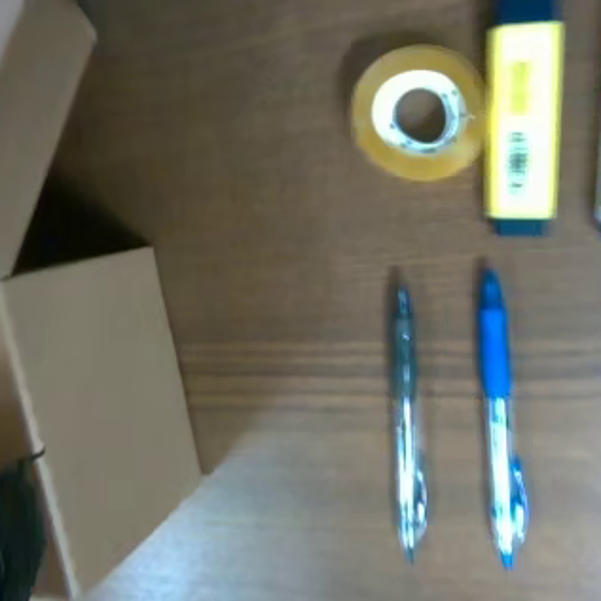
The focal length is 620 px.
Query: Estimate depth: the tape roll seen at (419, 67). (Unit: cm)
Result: Approx. 24.9 cm
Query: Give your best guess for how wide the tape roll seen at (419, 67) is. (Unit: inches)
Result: Approx. 2.1 in
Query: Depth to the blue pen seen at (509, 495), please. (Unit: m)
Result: Approx. 0.286 m
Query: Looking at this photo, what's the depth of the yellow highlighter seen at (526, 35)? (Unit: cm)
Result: Approx. 23.6 cm
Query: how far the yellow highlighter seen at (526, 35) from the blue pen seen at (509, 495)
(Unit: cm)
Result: Approx. 20.2 cm
